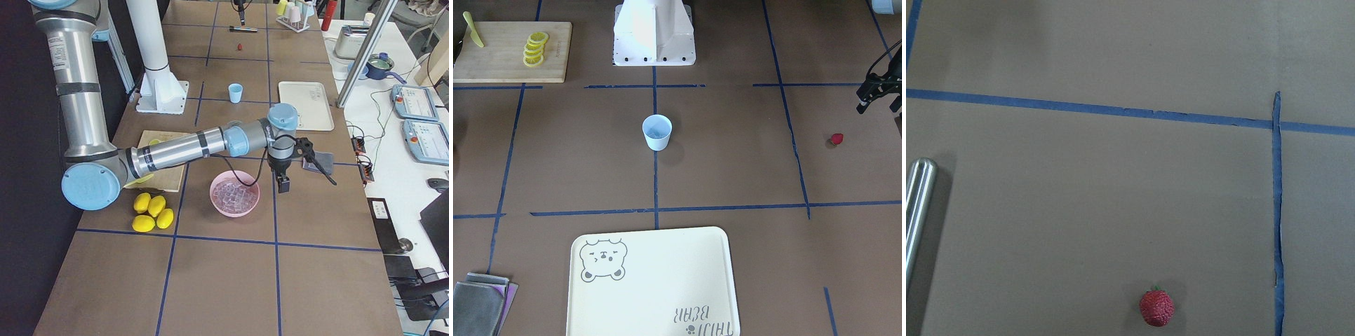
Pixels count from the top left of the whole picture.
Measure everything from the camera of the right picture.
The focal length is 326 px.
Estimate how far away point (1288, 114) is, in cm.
35.6
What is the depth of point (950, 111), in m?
0.334
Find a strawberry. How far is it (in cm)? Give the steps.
Location: (1156, 308)
Edge pixels: (1144, 319), (1169, 295)
Size in pixels = √((1169 - 1144)² + (319 - 295)²) = 35 px
Real size ≈ 3.0 cm
Distance = focal length × real size / size in pixels = 326 × 3.0 / 35 = 27.9 cm
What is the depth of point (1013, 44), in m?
0.351
